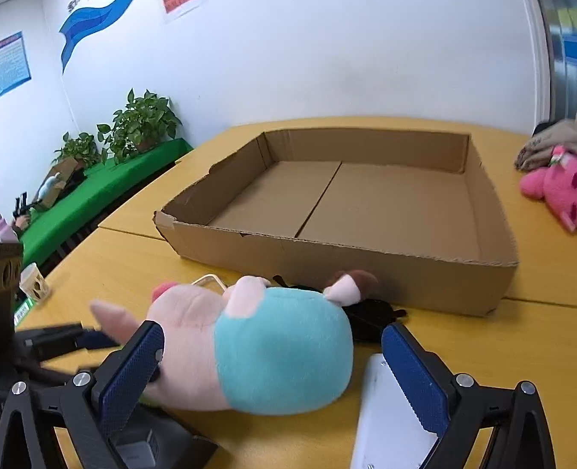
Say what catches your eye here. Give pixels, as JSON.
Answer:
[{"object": "pink plush", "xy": [568, 195]}]

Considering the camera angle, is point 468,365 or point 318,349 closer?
point 318,349

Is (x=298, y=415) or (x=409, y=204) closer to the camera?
(x=298, y=415)

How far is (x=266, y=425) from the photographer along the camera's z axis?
7.19 inches

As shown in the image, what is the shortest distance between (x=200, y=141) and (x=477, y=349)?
1.386m

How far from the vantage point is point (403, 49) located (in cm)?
67.8

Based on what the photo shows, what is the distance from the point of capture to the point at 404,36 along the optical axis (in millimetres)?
645

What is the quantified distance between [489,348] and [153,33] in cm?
161.9

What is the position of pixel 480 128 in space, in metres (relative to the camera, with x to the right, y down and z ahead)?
(0.674, -0.373, 0.683)

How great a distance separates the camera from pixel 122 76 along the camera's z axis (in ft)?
3.789

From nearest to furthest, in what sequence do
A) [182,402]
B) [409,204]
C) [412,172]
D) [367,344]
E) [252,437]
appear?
[182,402] → [252,437] → [367,344] → [409,204] → [412,172]

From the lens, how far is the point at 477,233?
0.991 feet

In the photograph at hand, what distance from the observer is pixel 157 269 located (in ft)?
1.243

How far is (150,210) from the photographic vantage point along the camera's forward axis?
1.879 feet

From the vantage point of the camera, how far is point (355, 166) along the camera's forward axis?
513mm

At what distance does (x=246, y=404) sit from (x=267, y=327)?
5.7 centimetres

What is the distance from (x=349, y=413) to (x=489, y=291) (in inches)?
6.42

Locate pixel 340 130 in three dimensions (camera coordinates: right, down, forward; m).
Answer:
(0.103, -0.203, 0.483)
